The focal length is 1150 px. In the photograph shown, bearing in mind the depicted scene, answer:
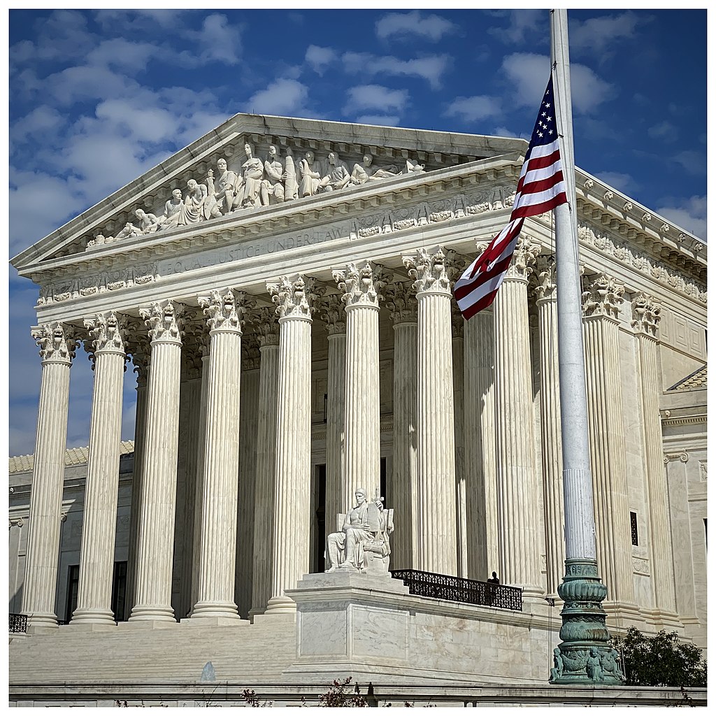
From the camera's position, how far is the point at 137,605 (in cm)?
4262

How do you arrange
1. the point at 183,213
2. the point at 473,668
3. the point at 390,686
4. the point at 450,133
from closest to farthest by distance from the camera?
the point at 390,686 → the point at 473,668 → the point at 450,133 → the point at 183,213

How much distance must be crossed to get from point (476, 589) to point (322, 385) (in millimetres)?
19135

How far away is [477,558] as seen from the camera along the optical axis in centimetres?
4003

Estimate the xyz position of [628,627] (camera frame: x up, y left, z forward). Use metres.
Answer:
(-8.77, -8.81, 37.44)

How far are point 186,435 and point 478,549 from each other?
57.7ft

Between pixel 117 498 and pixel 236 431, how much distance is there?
21.9ft

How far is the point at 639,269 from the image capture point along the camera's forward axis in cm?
4406

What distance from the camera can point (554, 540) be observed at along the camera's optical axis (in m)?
37.9

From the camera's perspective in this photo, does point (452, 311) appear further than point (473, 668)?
Yes

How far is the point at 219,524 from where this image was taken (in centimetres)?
4184

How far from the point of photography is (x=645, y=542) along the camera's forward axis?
41500mm

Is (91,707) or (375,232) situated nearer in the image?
(91,707)

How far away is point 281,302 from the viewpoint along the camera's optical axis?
42562 mm

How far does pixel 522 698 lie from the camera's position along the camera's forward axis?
1819 cm

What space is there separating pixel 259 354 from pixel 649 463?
17.9m

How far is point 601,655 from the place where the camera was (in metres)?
19.2

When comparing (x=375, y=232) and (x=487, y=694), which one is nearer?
(x=487, y=694)

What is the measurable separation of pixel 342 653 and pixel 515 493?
9603mm

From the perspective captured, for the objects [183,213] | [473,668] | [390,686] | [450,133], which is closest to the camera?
[390,686]

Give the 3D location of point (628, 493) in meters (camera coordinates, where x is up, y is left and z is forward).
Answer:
(-4.81, -9.62, 40.97)

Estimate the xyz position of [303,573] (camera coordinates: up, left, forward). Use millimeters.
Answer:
(-7476, 1884, 40031)

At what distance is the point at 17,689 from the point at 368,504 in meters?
11.1
